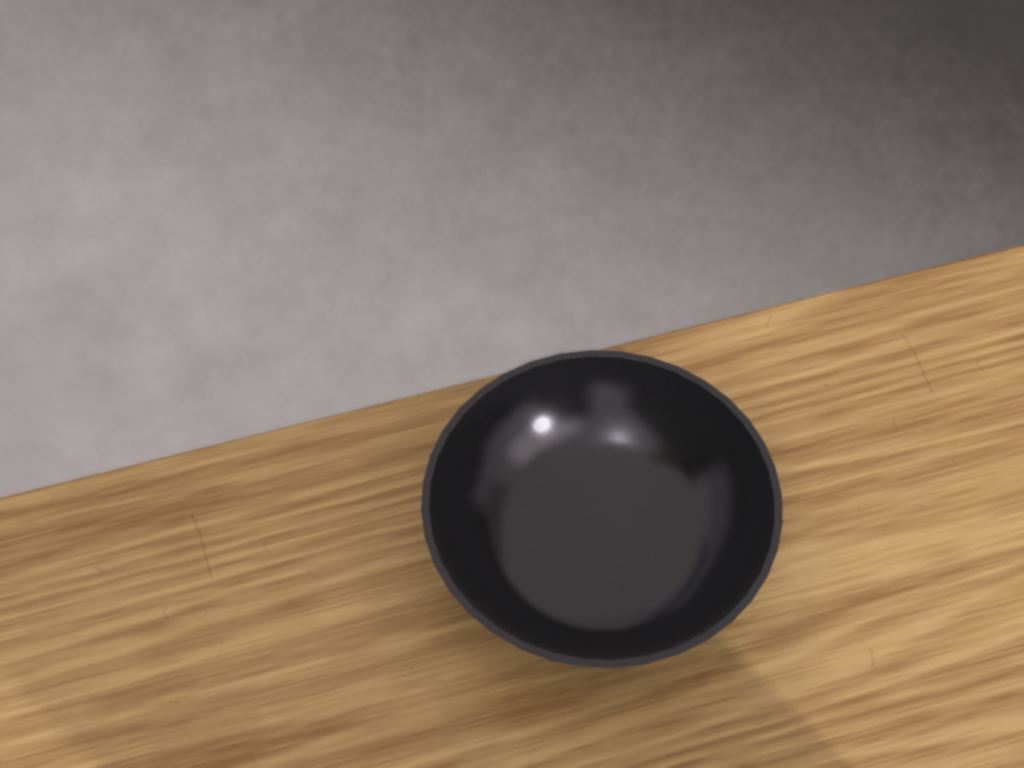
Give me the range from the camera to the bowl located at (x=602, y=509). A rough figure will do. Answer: About 919 millimetres.
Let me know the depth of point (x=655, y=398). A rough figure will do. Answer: 922 millimetres, roughly.
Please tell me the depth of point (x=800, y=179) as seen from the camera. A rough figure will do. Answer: Roughly 2173 millimetres.
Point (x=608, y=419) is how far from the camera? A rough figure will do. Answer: The depth is 929 millimetres.
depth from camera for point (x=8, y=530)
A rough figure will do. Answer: 917 millimetres.
